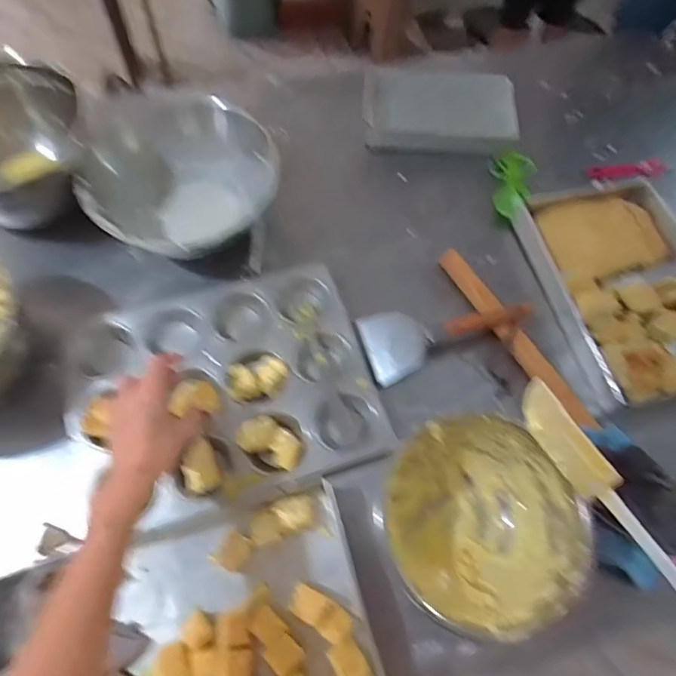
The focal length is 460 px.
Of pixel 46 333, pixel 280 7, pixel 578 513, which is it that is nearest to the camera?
pixel 578 513

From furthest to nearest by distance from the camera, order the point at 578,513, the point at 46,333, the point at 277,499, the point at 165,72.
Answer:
the point at 165,72 → the point at 46,333 → the point at 277,499 → the point at 578,513

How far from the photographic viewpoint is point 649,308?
635 mm

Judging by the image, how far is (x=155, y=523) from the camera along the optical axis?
0.472 meters

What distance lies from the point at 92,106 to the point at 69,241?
0.176m

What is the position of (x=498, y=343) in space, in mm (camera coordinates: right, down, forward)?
(209, 7, 606)

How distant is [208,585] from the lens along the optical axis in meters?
0.487

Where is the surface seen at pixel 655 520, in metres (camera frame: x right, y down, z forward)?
(0.336, 0.194, 0.493)

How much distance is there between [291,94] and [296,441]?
0.595m

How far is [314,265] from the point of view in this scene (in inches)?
24.19

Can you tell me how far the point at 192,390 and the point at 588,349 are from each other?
19.25 inches

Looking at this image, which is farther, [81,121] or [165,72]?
[165,72]

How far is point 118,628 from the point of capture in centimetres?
44.9

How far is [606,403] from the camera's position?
1.886 feet

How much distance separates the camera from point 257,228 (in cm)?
63.9

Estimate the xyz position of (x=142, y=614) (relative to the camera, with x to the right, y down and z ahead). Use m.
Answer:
(-0.194, 0.274, 0.460)

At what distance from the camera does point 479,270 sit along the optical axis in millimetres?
695

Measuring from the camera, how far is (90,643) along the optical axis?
0.971 ft

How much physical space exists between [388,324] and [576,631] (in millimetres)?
934

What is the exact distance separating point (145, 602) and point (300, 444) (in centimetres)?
21.7

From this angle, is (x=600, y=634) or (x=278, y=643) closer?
(x=278, y=643)

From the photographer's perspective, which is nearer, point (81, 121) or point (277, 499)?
point (277, 499)

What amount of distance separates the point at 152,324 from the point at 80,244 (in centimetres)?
18.6
